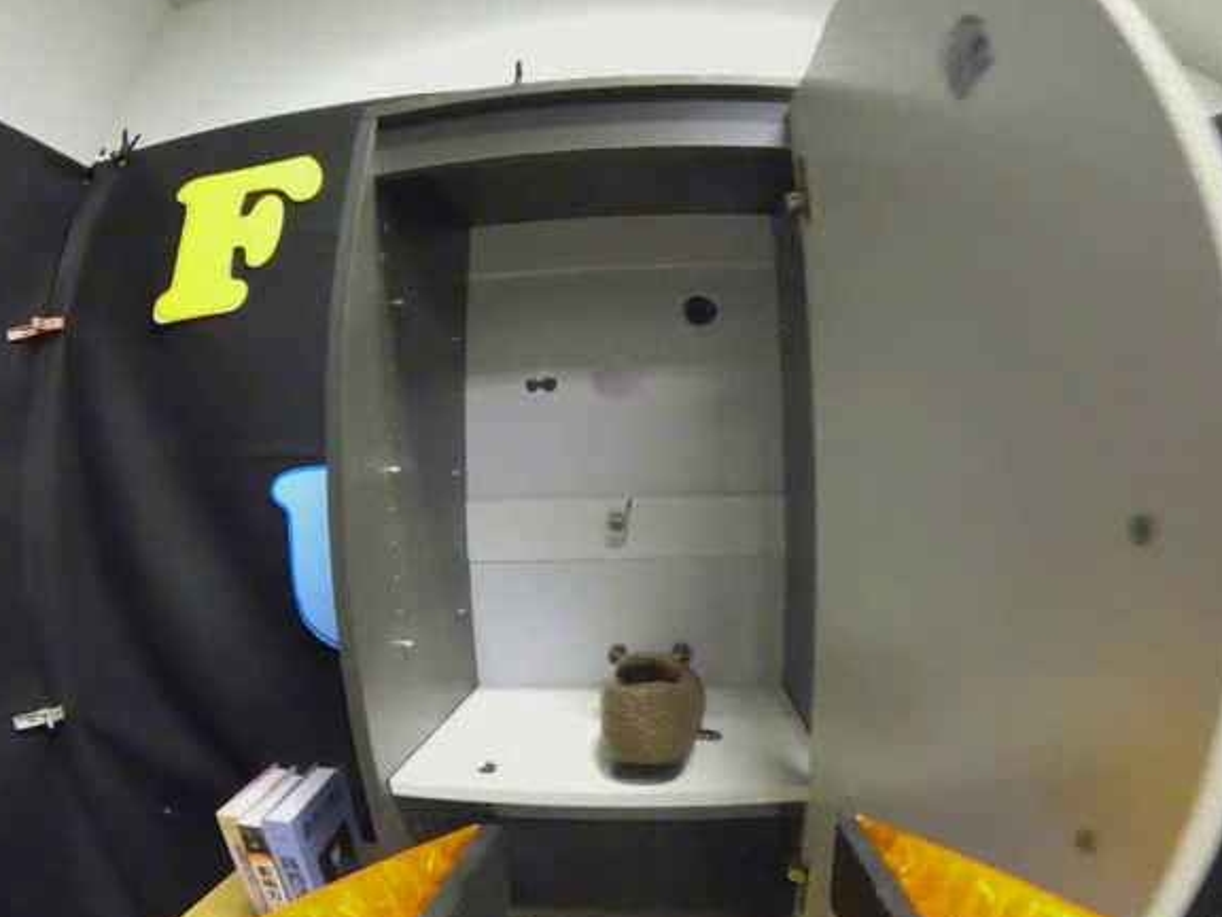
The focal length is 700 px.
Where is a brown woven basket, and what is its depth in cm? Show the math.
Position in the image: (652, 707)
Opposite edges: (601, 704), (705, 704)
Size in pixels = 705 - 601 = 104 px
True size ≈ 8.2 cm
Depth = focal length · true size / size in pixels = 700 · 8.2 / 104 = 55.2 cm
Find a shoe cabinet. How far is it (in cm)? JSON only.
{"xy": [582, 461], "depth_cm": 73.5}
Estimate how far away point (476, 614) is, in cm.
74.5
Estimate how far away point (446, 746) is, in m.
0.57
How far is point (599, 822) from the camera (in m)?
0.74
